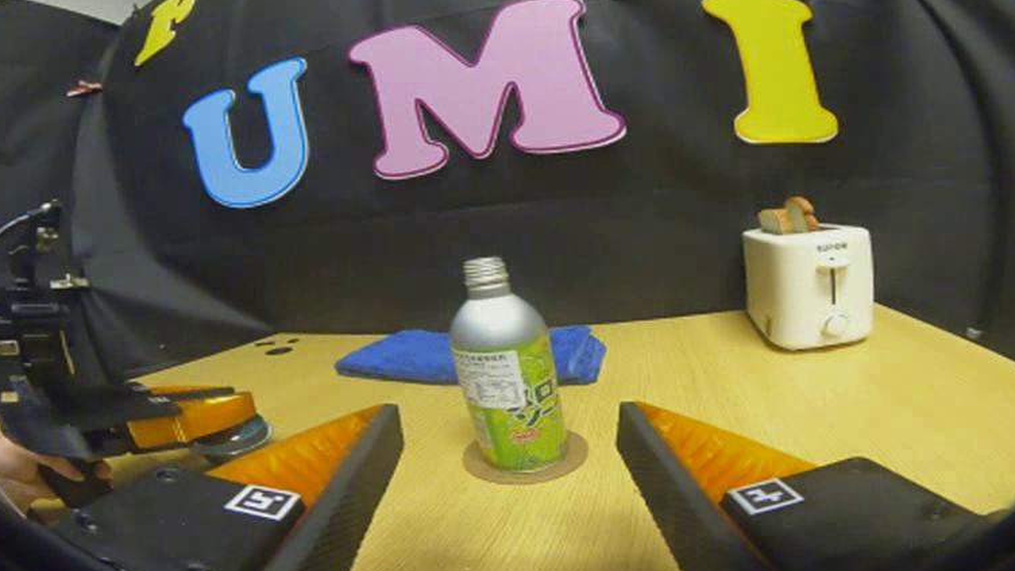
Determine the physical width of the green label near (510, 394).
a. 10.1 centimetres b. 6.0 centimetres
b
What distance separates the green label near (510, 394) from the camera?
a. 25.9 centimetres b. 36.3 centimetres c. 18.4 centimetres
a
